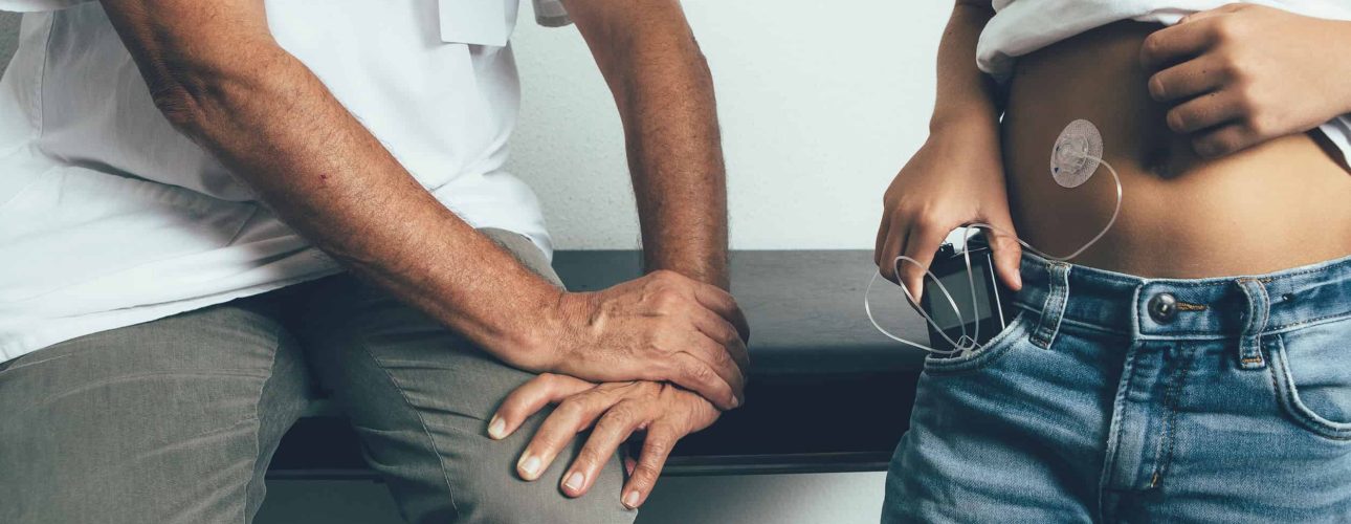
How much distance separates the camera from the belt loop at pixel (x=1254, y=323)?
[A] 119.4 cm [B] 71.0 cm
B

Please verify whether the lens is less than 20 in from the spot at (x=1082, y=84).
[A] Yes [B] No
B

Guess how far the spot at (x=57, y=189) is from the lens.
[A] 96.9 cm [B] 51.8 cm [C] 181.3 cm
A

